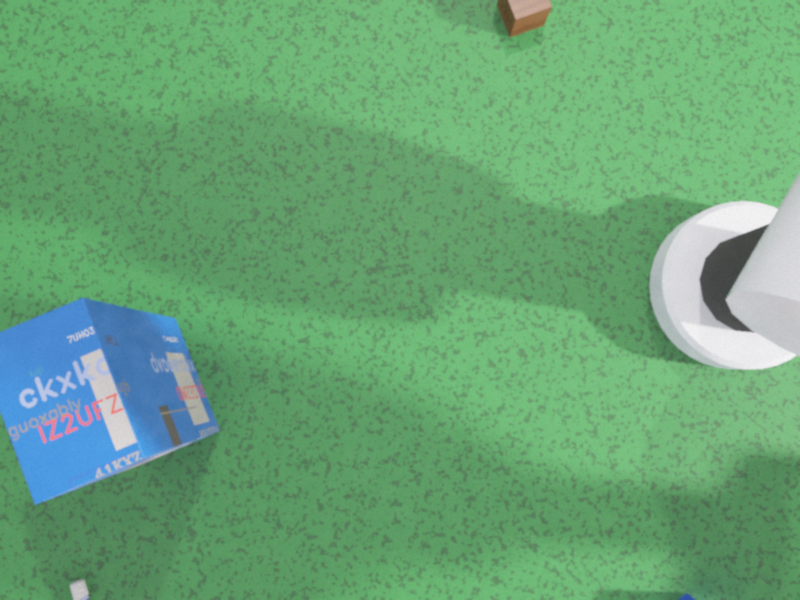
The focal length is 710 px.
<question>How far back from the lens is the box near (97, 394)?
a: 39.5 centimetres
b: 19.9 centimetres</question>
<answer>a</answer>
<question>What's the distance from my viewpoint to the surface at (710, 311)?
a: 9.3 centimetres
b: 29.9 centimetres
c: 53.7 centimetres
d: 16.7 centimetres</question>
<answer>c</answer>
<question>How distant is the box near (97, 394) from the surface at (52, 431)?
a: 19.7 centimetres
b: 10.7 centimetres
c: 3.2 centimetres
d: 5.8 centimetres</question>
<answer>c</answer>
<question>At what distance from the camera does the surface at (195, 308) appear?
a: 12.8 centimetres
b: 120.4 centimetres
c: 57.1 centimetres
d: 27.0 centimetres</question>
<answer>c</answer>
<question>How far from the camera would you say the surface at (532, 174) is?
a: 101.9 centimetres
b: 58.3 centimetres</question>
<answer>b</answer>
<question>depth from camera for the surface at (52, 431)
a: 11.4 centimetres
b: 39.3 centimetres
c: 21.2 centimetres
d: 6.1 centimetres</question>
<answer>b</answer>
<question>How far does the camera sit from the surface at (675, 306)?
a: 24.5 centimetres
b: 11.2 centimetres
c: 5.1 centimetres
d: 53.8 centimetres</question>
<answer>d</answer>
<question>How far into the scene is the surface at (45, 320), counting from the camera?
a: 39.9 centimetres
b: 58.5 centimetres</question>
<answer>a</answer>
